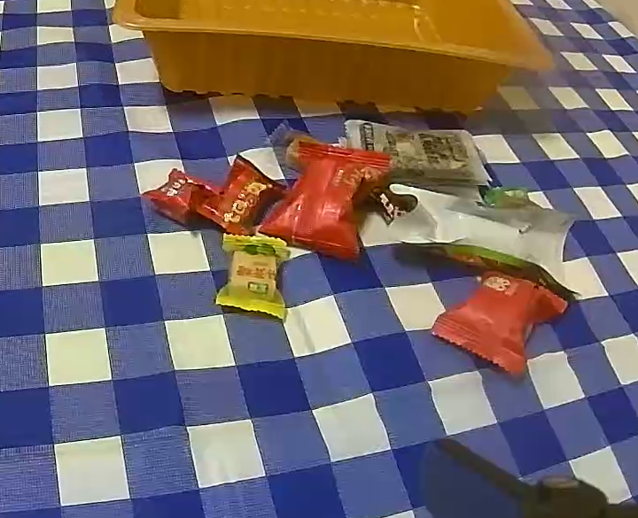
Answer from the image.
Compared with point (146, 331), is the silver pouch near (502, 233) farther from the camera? yep
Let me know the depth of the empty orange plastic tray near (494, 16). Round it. 45 centimeters
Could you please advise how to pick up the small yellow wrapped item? Grip it gently across the middle of its wrapper so that the contents aren't crushed.
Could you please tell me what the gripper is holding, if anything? The gripper doesn't appear to be holding anything.
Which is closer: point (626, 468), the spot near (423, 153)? point (626, 468)
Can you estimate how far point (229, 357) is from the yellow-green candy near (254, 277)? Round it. 4 centimeters
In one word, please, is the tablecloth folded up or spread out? Spread
